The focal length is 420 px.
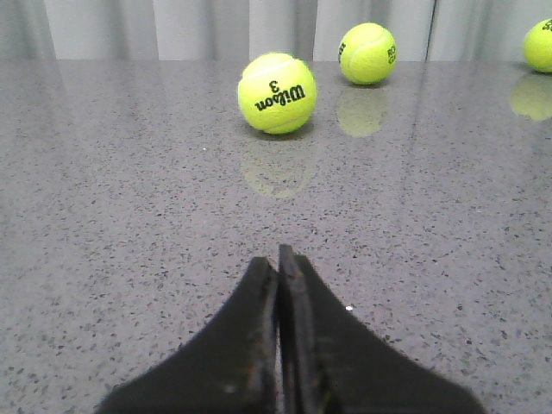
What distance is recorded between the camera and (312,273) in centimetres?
10.7

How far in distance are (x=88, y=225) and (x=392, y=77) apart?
42.4 centimetres

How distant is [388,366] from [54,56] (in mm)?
723

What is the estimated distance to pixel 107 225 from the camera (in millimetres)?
258

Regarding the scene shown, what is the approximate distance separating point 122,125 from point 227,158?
0.437 ft

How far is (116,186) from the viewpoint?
30.1 centimetres

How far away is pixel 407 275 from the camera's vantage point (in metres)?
0.214

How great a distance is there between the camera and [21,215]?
270 millimetres

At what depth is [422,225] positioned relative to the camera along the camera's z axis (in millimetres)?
253

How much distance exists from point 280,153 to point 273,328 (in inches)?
10.14

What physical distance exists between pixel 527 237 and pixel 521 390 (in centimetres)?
10.8

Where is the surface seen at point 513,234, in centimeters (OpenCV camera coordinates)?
(13.6, 2.7, 24.4)

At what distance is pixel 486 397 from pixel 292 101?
9.93 inches

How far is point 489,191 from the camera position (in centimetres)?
28.7

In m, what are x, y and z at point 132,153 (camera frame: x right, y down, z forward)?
(-0.119, -0.028, 0.350)

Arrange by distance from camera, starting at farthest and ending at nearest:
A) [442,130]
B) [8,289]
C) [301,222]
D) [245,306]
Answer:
[442,130]
[301,222]
[8,289]
[245,306]

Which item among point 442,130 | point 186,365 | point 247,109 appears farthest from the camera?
point 442,130

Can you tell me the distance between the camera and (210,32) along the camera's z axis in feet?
2.079

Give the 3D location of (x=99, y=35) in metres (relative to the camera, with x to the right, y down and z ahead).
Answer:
(-0.263, -0.226, 0.634)

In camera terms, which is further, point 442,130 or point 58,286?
point 442,130

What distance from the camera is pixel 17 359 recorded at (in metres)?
0.174

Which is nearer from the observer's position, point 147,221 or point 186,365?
point 186,365

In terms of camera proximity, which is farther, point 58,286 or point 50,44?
point 50,44
